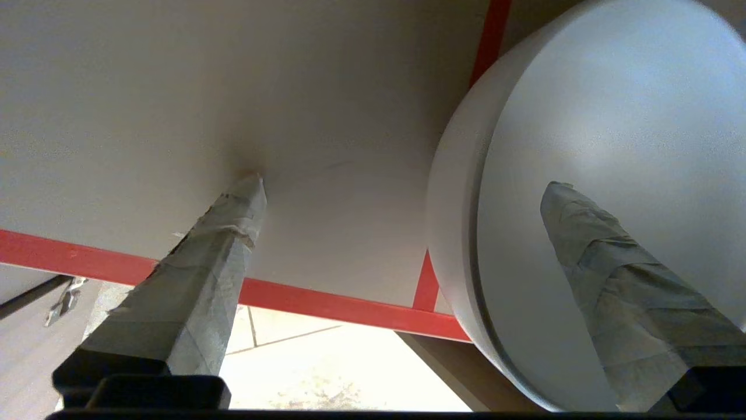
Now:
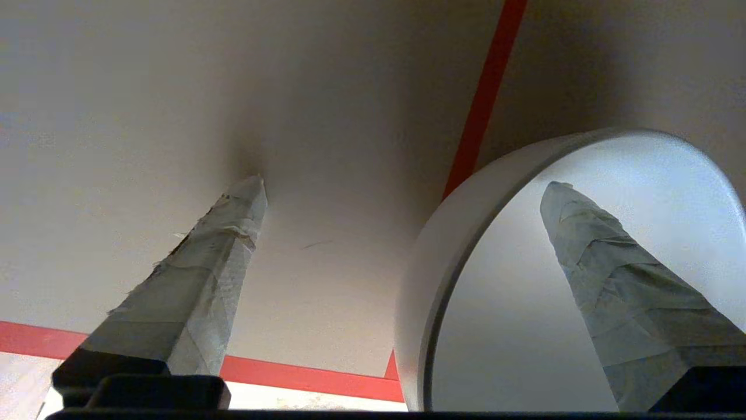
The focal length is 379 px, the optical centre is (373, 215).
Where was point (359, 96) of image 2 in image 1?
[373, 30]
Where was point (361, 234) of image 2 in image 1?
[380, 157]
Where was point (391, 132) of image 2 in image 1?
[403, 63]
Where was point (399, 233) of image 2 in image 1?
[415, 156]
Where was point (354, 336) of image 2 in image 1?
[378, 256]
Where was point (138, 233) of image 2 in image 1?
[182, 148]
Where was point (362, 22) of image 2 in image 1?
out of view
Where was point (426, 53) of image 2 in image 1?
out of view
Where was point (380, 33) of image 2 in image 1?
out of view
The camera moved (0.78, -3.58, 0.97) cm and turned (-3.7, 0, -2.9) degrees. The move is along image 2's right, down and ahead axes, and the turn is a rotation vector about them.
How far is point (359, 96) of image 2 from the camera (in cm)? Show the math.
Match in image 1: (373, 30)
Lens distortion: small
Without the rotation = (373, 30) rotated by (3.7, 0, 2.9) degrees = (383, -1)
Shift in y = -1 - 96 = -97 px
Pixels from centre = -1 - 215 = -216 px
Depth = (focal length * move down - pixels from centre * move ahead) / shift = (379 * (-3.58) - (-216) * 0.97) / (-97) = (-1356.82 - (-209.52)) / (-97) = -1147.3 / (-97) = 11.8 cm
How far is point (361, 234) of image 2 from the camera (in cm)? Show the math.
Match in image 1: (380, 157)
Lens distortion: small
Without the rotation = (380, 157) rotated by (3.7, 0, 2.9) degrees = (384, 132)
Shift in y = 132 - 234 = -102 px
Pixels from centre = 132 - 215 = -83 px
Depth = (focal length * move down - pixels from centre * move ahead) / shift = (379 * (-3.58) - (-83) * 0.97) / (-102) = (-1356.82 - (-80.51)) / (-102) = -1276.31 / (-102) = 12.5 cm
